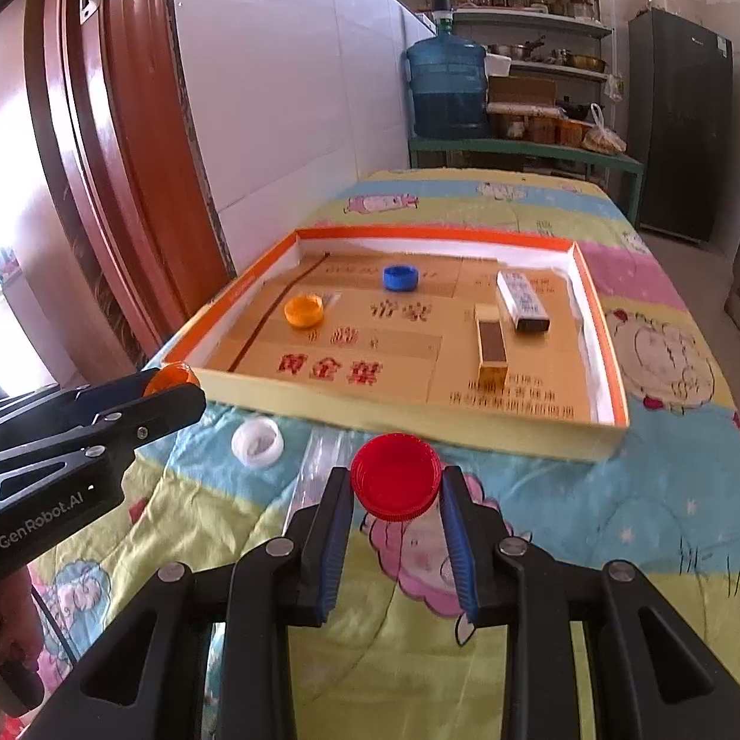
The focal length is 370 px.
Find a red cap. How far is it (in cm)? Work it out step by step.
Location: (396, 476)
Opposite edges: (388, 434), (406, 521)
Span in pixels = √((406 − 388)² + (521 − 434)²) = 89 px
Physical span ≈ 3.0 cm
Distance = focal length × physical span / span in pixels = 370 × 3.0 / 89 = 12.5 cm
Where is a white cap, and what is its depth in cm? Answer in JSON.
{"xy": [258, 442], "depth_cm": 20.5}
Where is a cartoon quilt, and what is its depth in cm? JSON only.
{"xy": [610, 503], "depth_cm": 16.1}
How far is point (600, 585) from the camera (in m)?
0.064
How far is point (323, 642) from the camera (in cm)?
12.8
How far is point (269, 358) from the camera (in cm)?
26.0
